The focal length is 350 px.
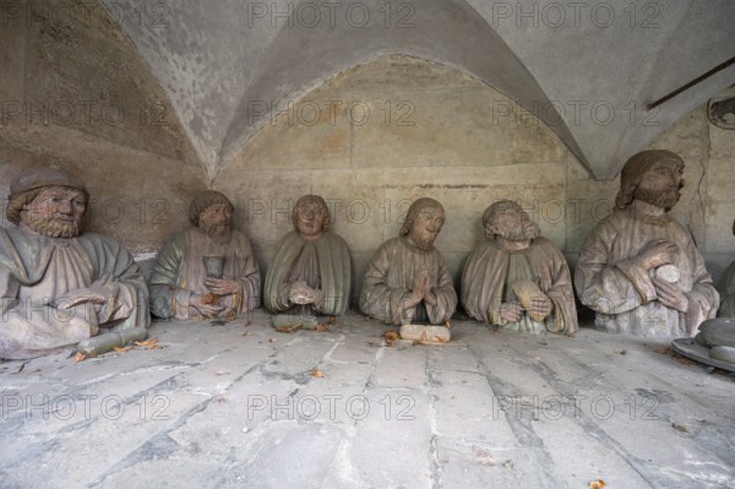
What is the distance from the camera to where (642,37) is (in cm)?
371

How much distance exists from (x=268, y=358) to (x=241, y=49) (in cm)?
379

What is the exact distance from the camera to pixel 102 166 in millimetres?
3988

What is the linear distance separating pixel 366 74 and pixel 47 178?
403cm

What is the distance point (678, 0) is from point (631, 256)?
8.41ft

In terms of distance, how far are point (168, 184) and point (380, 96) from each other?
323 cm

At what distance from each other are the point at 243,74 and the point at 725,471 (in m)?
5.52

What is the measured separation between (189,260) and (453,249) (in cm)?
346

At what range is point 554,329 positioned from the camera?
378 centimetres

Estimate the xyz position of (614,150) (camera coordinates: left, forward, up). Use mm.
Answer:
(-3176, 4531, 1214)

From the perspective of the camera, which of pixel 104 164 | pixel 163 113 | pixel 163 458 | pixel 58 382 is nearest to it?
pixel 163 458

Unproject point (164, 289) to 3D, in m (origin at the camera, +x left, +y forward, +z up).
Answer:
(2.38, 4.14, -0.53)

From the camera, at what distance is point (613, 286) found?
3691 mm

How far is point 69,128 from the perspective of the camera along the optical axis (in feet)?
12.0

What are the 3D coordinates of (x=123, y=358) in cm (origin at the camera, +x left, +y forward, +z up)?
(195, 281, -91)

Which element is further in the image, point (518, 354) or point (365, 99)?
point (365, 99)

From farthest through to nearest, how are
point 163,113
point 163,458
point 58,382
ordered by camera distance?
point 163,113
point 58,382
point 163,458

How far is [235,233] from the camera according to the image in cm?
458

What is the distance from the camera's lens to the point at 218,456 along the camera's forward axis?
156cm

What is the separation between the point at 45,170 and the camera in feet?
10.3

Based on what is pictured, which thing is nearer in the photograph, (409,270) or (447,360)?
(447,360)

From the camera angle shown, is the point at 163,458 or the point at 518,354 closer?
the point at 163,458

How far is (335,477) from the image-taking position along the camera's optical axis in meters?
1.43
